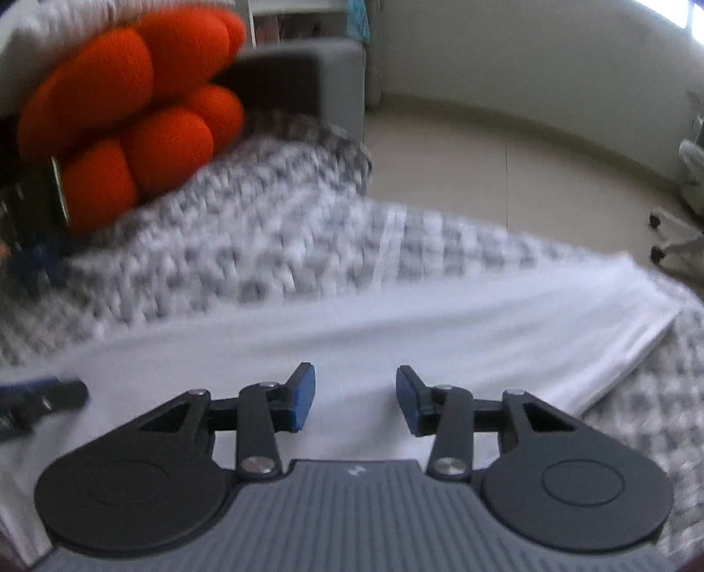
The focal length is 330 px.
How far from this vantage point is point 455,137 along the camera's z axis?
4.541 ft

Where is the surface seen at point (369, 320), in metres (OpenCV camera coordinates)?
(0.009, 0.017, 0.202)

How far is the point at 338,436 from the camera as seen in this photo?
0.15 m

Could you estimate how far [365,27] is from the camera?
45.54 inches

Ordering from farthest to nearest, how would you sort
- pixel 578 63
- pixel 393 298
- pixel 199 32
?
pixel 578 63 → pixel 199 32 → pixel 393 298

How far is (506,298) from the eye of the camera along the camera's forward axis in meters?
0.22

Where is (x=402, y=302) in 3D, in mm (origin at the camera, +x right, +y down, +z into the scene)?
(32, 6, 215)

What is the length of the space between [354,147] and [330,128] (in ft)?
0.16

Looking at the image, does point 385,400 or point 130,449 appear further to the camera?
point 385,400

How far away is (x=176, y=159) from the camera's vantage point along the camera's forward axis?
0.32m

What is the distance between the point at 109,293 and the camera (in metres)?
0.22

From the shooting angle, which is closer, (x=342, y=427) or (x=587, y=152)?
(x=342, y=427)

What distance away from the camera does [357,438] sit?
0.503ft

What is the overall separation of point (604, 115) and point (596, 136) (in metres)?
0.15

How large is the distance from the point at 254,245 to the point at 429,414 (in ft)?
0.67

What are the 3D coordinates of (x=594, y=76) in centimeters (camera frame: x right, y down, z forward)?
(129.2, -116.7, 110.8)

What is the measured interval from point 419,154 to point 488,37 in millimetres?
903

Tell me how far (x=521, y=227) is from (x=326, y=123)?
74.5cm

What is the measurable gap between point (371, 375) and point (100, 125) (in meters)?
0.40

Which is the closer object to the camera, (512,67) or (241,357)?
(241,357)

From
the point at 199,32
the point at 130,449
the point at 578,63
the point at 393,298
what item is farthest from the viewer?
the point at 578,63

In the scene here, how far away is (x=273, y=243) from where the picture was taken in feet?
0.83

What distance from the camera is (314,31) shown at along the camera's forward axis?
1.24 meters
